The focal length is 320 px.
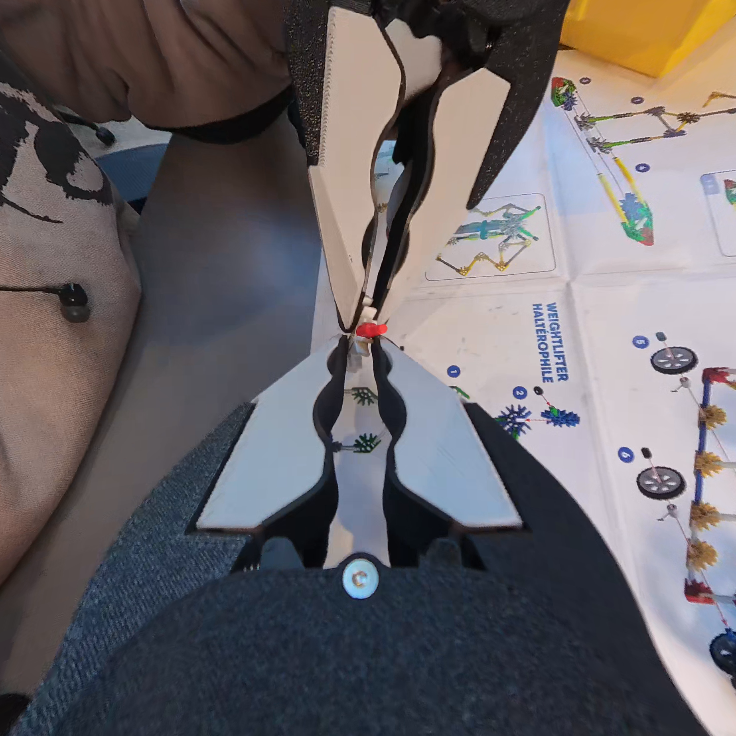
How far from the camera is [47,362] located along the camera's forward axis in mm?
181

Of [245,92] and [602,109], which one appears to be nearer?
[602,109]

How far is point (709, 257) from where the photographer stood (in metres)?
0.164

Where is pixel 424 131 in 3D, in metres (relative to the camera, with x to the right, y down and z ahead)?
(0.020, -0.085, 0.116)

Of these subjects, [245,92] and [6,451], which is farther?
[245,92]

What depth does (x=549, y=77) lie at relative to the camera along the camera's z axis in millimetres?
115

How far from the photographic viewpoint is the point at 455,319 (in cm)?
18.1

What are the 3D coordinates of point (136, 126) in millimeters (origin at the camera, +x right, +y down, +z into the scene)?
(-405, -421, 563)

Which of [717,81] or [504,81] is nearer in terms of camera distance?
[504,81]

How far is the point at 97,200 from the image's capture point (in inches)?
8.53

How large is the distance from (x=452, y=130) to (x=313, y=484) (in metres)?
0.125

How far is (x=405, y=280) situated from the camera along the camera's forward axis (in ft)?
0.445

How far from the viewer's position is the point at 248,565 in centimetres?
5.8

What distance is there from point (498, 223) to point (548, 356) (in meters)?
0.088

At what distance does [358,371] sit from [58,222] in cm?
20.3

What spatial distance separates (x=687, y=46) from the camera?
0.634 ft

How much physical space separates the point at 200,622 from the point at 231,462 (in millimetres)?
34

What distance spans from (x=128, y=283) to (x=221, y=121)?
0.153m

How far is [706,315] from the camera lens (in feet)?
0.509

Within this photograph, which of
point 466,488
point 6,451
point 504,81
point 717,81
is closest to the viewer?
point 466,488

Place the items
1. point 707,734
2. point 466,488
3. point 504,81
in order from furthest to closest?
point 504,81 → point 466,488 → point 707,734

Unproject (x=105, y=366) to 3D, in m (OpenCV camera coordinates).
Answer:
(-0.168, -0.001, 0.205)

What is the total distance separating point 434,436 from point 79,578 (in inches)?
8.73
